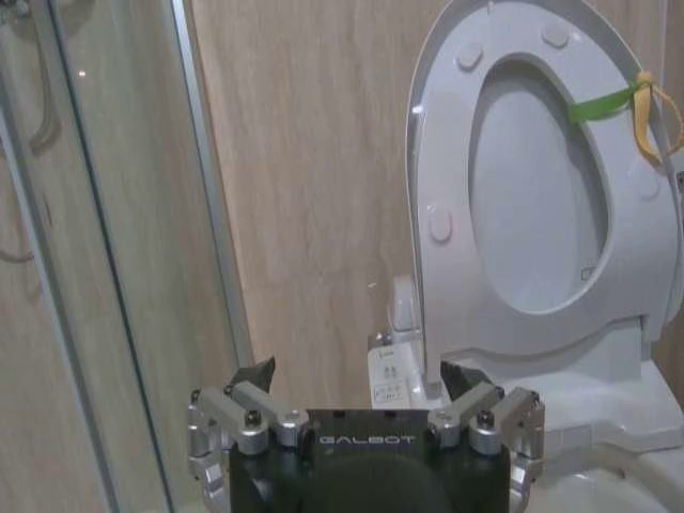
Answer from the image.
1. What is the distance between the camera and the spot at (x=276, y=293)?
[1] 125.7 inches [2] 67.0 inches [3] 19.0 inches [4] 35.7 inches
[4]
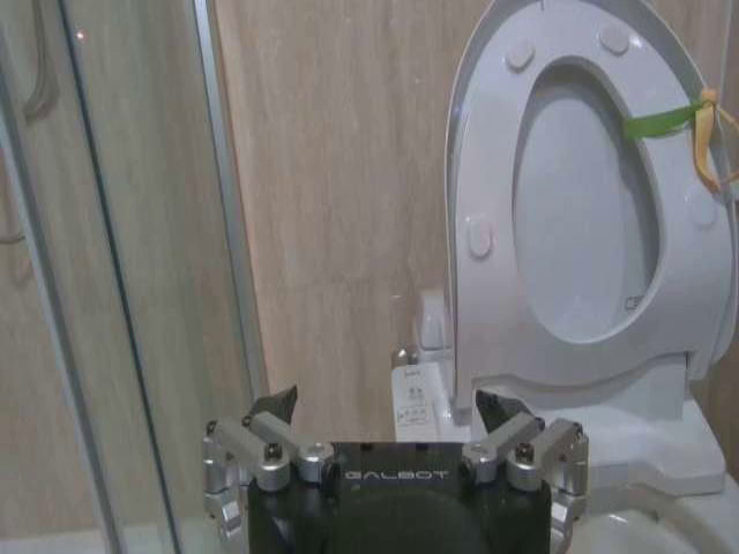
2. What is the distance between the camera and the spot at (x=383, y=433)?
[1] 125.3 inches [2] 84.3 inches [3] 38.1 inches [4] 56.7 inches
[3]
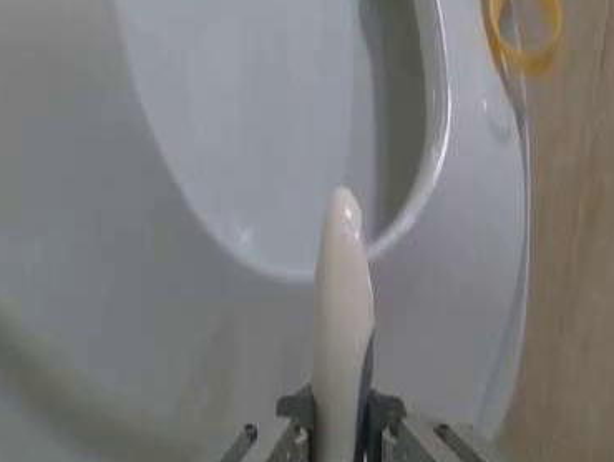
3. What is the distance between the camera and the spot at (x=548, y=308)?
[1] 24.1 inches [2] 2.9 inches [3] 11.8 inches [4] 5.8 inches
[1]
